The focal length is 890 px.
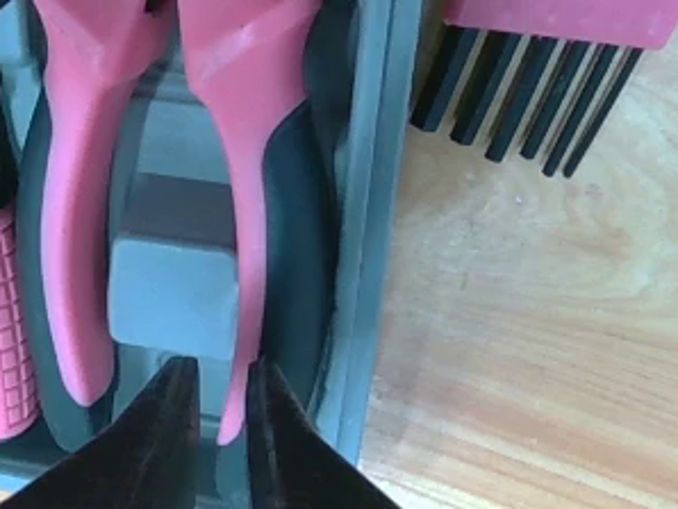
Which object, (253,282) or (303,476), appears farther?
(253,282)

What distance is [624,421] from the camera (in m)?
0.19

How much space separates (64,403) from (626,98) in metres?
0.12

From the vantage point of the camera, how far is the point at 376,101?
13.5 cm

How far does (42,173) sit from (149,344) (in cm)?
3.9

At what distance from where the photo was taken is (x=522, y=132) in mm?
160

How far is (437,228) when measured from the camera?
6.76 inches

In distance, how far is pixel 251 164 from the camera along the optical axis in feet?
0.45

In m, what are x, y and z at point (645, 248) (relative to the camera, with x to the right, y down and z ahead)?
(0.056, -0.001, 0.169)

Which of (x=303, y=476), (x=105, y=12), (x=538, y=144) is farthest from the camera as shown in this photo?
(x=538, y=144)

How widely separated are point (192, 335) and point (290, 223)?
0.120ft

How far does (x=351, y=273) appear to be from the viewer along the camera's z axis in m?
0.15

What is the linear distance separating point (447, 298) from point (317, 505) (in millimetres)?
98

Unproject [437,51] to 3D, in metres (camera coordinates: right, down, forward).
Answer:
(0.016, -0.034, 0.152)

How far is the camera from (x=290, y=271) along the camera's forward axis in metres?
0.15

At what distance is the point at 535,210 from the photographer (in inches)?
6.59

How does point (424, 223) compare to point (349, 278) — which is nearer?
point (349, 278)

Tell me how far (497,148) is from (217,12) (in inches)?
2.24

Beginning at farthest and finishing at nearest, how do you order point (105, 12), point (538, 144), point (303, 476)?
point (538, 144)
point (105, 12)
point (303, 476)

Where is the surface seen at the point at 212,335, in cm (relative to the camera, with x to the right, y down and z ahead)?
(-2.4, 1.5, 16.5)

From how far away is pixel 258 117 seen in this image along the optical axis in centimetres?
13.4

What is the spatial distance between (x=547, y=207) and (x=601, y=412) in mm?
49

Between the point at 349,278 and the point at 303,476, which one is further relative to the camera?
the point at 349,278
